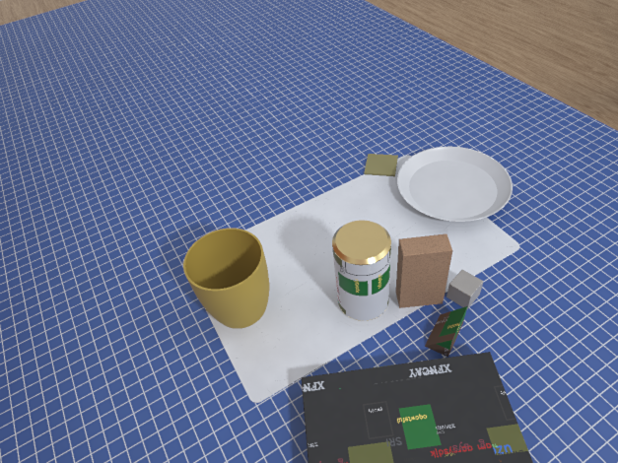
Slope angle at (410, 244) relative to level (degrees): 0
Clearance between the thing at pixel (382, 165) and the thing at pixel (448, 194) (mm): 15
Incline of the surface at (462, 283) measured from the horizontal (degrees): 0
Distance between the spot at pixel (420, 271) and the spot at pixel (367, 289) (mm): 66
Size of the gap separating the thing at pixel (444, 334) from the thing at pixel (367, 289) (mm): 61
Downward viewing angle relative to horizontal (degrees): 47
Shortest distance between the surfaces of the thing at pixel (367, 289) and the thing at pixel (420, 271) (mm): 11
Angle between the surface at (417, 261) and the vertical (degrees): 0
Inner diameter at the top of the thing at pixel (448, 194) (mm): 168
